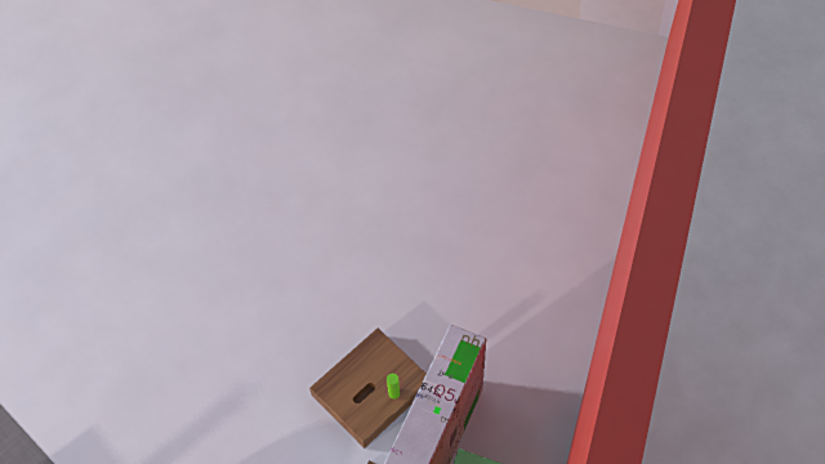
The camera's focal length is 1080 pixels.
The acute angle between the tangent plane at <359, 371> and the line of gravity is 90°.
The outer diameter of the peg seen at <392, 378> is 9 millimeters.
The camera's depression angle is 60°.
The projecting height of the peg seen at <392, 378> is 29 millimeters.
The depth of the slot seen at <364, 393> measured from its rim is 10 millimeters.
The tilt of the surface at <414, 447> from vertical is 90°.
